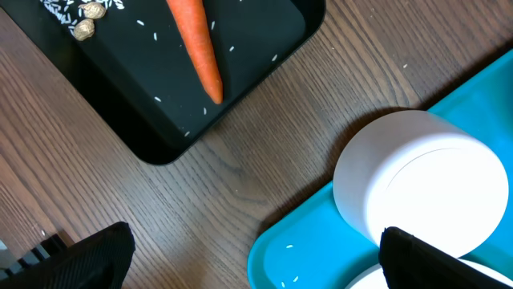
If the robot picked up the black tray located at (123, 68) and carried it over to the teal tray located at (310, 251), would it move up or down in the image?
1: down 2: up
1
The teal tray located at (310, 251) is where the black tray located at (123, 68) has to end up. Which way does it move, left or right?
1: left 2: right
2
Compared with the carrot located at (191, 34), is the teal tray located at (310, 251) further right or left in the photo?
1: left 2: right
2
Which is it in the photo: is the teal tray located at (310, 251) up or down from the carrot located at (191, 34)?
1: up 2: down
2
